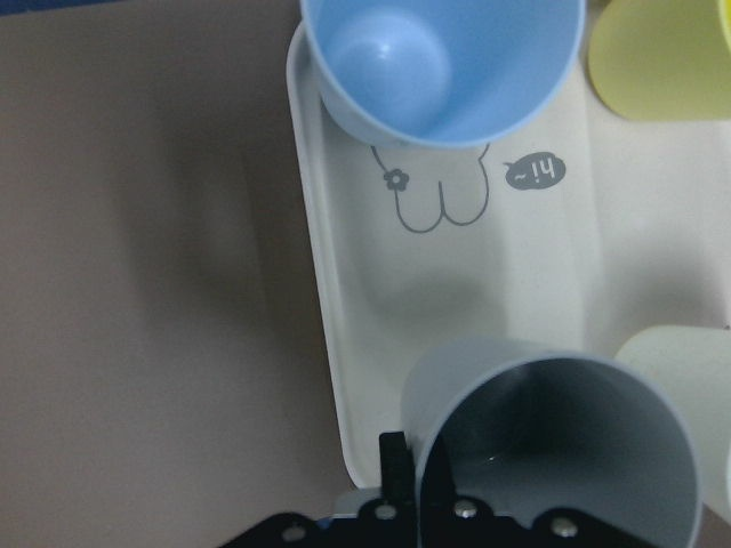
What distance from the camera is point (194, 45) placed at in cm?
20.7

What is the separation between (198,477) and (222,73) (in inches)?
6.64

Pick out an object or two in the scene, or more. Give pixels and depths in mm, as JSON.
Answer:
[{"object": "tray", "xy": [343, 343], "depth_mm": 230}, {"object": "cup", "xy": [560, 445], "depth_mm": 206}]

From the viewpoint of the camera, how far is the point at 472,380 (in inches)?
5.78

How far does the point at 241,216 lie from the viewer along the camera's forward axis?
218 mm

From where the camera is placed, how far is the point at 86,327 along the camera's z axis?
0.213m

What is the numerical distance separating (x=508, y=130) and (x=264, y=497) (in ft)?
0.604

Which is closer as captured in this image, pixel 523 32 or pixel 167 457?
pixel 523 32

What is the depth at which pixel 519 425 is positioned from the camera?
232 mm

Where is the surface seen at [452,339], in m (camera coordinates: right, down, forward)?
(0.038, 0.029, 0.238)

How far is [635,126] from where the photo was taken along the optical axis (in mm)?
241

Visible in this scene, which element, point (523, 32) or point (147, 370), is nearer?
point (523, 32)

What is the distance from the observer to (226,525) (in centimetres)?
23.2

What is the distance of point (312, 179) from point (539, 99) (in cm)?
10.3

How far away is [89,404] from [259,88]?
146 mm

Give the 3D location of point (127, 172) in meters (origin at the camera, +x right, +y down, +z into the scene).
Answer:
(-0.095, -0.041, 0.209)

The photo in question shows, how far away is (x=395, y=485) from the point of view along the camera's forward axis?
126 mm

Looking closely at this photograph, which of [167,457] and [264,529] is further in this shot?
[167,457]
